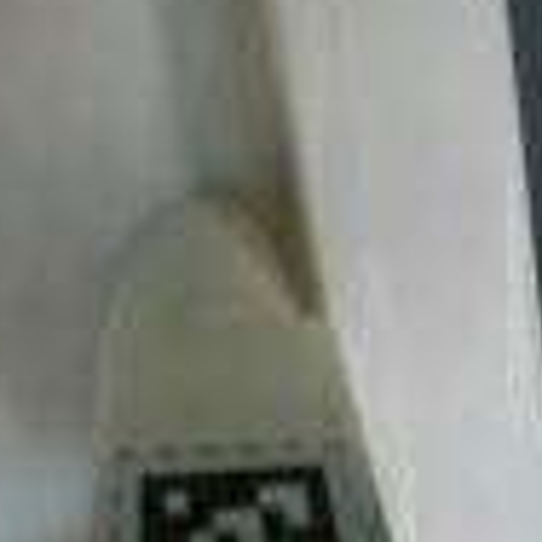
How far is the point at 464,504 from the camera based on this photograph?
0.132m

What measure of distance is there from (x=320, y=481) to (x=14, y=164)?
2.78 inches

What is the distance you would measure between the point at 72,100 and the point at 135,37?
11 mm

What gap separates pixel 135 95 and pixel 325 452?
0.198 feet

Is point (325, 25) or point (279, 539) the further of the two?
point (325, 25)

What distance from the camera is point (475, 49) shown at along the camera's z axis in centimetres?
12.0

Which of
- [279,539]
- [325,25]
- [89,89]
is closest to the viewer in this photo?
[279,539]

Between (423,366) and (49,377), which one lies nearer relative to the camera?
(423,366)

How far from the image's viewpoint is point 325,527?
0.282ft

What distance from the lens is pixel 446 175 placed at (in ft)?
0.402

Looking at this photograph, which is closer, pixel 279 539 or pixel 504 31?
pixel 279 539

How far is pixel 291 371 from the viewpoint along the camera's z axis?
104 mm

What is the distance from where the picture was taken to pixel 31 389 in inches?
5.80

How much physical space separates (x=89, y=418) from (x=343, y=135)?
0.181ft

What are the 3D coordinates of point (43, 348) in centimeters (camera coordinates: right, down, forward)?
(-3.7, 0.7, 14.6)

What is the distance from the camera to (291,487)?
9.0 cm

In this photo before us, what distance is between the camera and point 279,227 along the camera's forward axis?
0.147 m

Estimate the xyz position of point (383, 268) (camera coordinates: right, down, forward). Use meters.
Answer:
(0.015, 0.000, 0.124)

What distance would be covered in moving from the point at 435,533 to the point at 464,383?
13mm

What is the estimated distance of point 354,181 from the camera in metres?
0.121

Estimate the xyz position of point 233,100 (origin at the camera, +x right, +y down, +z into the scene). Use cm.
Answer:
(-0.6, -1.5, 14.3)

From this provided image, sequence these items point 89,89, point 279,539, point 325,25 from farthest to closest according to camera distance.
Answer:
point 89,89, point 325,25, point 279,539

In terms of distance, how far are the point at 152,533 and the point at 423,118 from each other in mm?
53
